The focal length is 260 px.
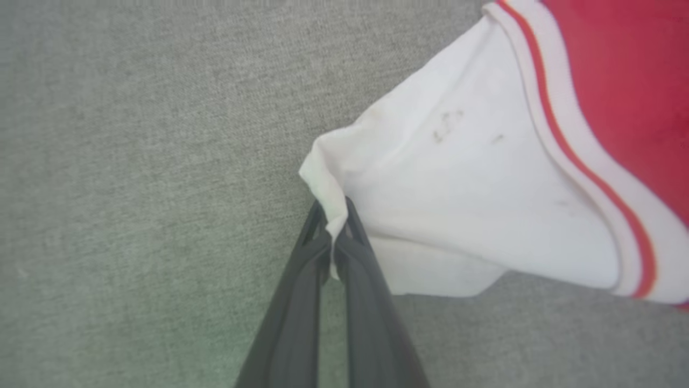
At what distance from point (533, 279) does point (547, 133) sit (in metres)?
0.057

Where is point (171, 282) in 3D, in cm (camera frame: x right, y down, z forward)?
(-6.6, 3.7, 10.0)

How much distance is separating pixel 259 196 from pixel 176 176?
0.035m

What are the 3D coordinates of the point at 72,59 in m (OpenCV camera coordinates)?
(-0.121, -0.057, 0.111)

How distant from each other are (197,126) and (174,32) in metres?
0.045

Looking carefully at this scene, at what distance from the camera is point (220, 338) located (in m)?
0.098

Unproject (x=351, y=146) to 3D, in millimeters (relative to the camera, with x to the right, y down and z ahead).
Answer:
(3, -15, 98)

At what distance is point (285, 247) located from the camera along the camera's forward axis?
0.329ft

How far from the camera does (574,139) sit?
9.8cm

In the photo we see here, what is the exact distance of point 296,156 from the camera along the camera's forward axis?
0.340 feet

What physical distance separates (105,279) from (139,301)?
0.65 inches

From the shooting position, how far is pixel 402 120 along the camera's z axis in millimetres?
100

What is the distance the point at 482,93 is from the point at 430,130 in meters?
0.026

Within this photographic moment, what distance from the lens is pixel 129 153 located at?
0.105 m

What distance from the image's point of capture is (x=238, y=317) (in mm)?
98

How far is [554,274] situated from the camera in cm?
9.6

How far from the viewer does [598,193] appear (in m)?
0.094
